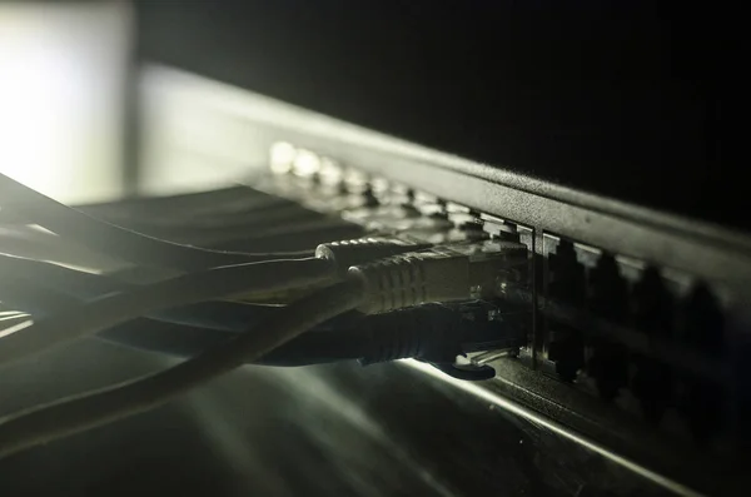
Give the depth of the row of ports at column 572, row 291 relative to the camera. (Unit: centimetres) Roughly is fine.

26

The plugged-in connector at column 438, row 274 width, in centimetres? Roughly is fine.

1

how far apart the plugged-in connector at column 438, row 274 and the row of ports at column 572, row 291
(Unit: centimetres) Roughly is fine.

3

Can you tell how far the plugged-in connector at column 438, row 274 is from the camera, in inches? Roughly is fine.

11

